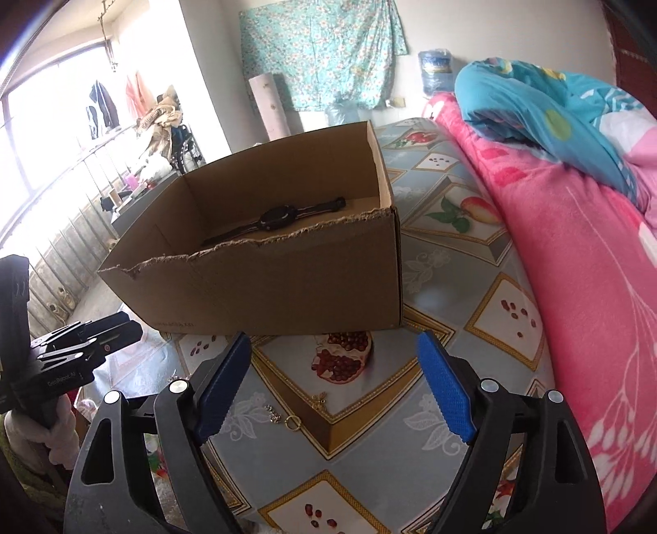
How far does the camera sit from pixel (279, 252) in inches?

5.7 inches

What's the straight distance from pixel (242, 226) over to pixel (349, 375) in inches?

11.0 inches

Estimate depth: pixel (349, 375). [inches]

7.3 inches

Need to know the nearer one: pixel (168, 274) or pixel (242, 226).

pixel (168, 274)

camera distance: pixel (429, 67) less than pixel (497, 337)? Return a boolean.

false

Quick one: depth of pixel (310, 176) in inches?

13.1 inches

